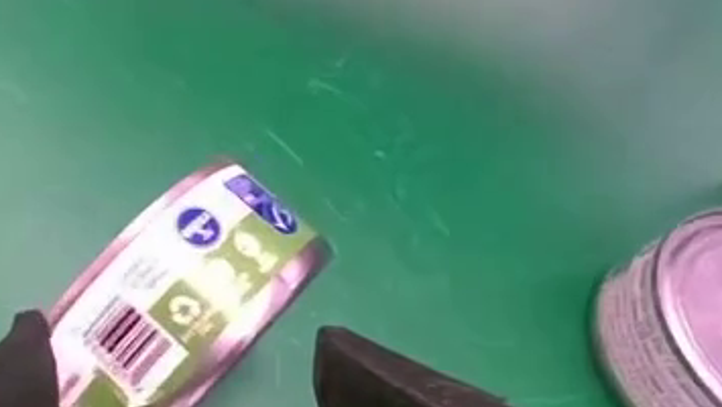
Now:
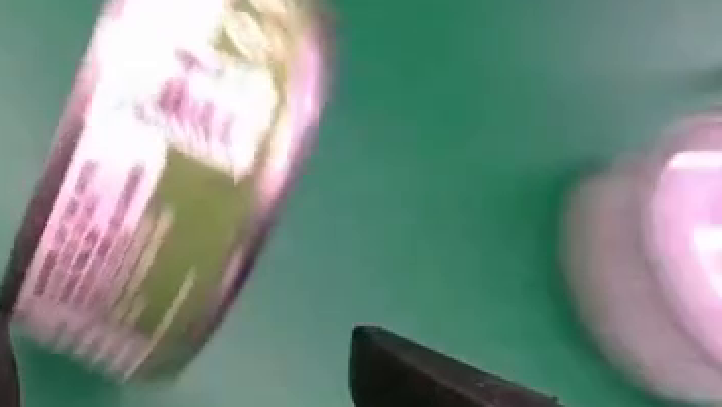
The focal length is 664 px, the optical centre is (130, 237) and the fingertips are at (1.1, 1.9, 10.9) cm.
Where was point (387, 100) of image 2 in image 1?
[425, 227]
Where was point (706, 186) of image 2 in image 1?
[705, 277]
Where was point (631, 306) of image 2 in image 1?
[654, 379]
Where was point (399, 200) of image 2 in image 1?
[443, 305]
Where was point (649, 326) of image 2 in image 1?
[673, 397]
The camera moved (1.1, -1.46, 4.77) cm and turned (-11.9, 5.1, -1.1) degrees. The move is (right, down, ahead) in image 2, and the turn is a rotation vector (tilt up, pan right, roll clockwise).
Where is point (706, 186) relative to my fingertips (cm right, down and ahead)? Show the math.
In image 1: (705, 277)
Lens distortion: small
With the camera's turn undone = (705, 277) rotated by (11.9, -5.1, 1.1) degrees = (613, 150)
Disparity in x = 613 - 706 = -93 px
Pixels from centre = 613 - 130 = 483 px
Depth = (focal length * move right - pixels from centre * move ahead) / disparity = (664 * 1.1 - 483 * 4.77) / (-93) = (730.4 - 2303.91) / (-93) = -1573.51 / (-93) = 16.9 cm
Right of the camera: about 14.9 cm
Down from the camera: about -1.3 cm
Offset = (right, down, depth) - fingertips = (14.9, -1.3, 16.9) - (1.1, 1.9, 10.9) = (13.8, -3.2, 6.0) cm
Between the fingers? no
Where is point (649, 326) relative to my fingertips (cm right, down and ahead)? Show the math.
In image 1: (673, 397)
Lens distortion: small
With the camera's turn undone = (673, 397) rotated by (11.9, -5.1, 1.1) degrees = (566, 259)
Disparity in x = 566 - 649 = -83 px
Pixels from centre = 566 - 130 = 436 px
Depth = (focal length * move right - pixels from centre * move ahead) / disparity = (664 * 1.1 - 436 * 4.77) / (-83) = (730.4 - 2079.72) / (-83) = -1349.32 / (-83) = 16.3 cm
Right of the camera: about 12.9 cm
Down from the camera: about 2.2 cm
Offset = (right, down, depth) - fingertips = (12.9, 2.2, 16.3) - (1.1, 1.9, 10.9) = (11.8, 0.3, 5.4) cm
Between the fingers? no
